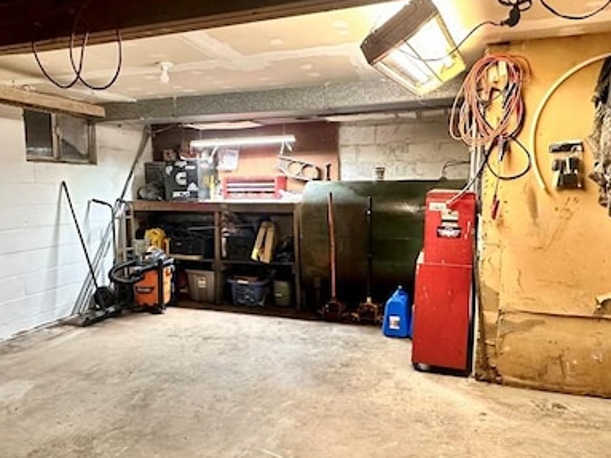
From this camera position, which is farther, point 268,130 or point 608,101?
point 268,130

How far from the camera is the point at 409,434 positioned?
2506 millimetres

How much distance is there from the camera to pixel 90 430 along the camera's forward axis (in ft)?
8.18

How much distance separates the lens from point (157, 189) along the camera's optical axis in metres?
5.62

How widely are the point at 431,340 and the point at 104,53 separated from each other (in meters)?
3.04

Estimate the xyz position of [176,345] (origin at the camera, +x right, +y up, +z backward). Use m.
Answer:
(-1.14, -1.02, -3.90)

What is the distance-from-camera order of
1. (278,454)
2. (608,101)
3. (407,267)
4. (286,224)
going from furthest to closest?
1. (286,224)
2. (407,267)
3. (608,101)
4. (278,454)

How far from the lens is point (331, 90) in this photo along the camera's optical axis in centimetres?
398

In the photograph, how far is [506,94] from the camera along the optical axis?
3.06m

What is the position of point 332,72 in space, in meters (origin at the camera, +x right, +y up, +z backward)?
(0.20, 1.23, -3.62)

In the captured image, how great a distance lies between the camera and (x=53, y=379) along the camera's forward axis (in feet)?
10.4

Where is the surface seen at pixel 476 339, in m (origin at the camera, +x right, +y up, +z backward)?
(1.19, -0.78, -3.26)

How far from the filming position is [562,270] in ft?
9.98

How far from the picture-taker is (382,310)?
464 centimetres

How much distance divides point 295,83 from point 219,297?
2.61 meters

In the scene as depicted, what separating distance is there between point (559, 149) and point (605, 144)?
250 millimetres

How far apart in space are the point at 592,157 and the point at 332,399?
2219 millimetres

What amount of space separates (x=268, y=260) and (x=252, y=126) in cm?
184

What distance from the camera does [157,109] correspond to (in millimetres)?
4528

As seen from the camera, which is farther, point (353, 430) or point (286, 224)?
point (286, 224)

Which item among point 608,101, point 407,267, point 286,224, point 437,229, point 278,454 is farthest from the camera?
point 286,224

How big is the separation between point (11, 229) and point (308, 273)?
9.49ft

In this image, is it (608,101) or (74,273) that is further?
(74,273)
